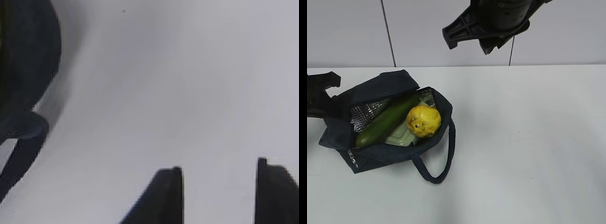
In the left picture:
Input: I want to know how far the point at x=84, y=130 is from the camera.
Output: Roughly 39.3 centimeters
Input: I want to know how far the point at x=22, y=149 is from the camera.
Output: Roughly 37.4 centimeters
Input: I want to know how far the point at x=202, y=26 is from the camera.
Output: Roughly 41.2 centimeters
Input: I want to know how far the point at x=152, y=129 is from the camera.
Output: Roughly 39.8 centimeters
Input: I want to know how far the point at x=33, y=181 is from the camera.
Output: Roughly 38.5 centimeters
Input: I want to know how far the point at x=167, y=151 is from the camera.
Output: Roughly 39.7 centimeters
